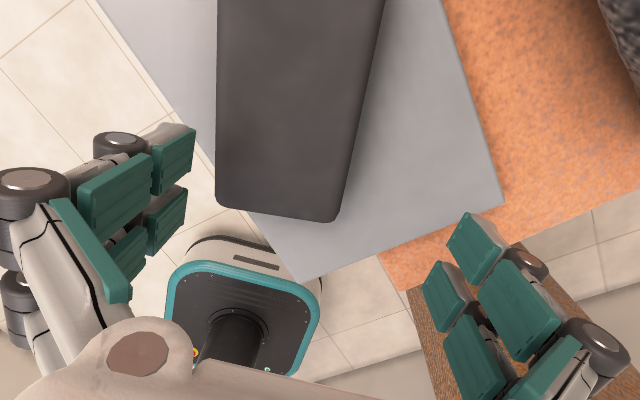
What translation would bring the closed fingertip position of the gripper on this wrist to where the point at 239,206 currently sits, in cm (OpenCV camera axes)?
(-4.4, -0.4, 2.5)

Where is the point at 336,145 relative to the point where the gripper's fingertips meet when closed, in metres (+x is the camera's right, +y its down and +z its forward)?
(0.008, -0.034, 0.007)

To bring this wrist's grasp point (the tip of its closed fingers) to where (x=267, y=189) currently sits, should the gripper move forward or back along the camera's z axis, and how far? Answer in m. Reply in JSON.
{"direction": "forward", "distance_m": 0.019}

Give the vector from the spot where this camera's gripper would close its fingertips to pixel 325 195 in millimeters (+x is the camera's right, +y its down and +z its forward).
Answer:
(3, -10, 19)

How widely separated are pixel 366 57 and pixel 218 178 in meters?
0.093

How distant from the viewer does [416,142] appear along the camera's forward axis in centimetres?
18.4

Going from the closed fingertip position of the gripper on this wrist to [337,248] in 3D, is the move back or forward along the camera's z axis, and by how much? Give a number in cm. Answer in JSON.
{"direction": "forward", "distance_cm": 7.0}

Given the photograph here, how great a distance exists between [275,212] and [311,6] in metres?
0.098

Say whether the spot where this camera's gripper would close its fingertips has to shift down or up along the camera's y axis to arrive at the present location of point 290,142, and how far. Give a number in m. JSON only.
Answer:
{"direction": "up", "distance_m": 0.036}

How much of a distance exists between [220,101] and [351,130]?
62mm

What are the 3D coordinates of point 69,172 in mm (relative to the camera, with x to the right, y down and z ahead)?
(-64, -7, 83)

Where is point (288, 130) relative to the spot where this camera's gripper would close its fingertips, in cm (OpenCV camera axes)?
(-1.5, -4.1, 0.5)

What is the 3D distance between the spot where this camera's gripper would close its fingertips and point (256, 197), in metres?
0.041

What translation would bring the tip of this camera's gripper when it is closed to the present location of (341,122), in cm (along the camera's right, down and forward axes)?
(1.0, -4.4, 0.2)

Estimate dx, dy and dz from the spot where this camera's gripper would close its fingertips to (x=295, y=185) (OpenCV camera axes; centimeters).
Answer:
(-1.3, -1.5, 1.7)

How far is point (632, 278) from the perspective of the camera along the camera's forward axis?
3.649 feet

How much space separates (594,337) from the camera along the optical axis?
0.085m

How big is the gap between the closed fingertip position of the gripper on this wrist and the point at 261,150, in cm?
4.4

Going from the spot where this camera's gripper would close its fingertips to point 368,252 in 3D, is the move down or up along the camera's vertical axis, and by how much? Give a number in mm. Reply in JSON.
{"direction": "down", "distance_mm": 28}

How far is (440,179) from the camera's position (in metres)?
0.194
